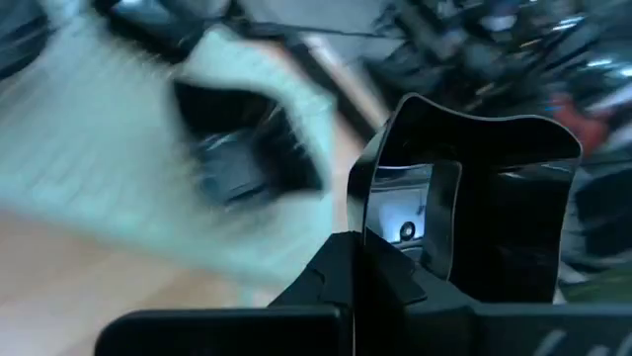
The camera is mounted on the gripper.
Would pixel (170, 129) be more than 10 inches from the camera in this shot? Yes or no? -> No
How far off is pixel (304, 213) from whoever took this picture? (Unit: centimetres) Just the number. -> 23.3
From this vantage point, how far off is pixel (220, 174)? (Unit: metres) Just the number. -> 0.188
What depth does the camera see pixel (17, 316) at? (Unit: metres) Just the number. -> 0.216
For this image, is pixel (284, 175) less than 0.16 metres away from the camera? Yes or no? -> No
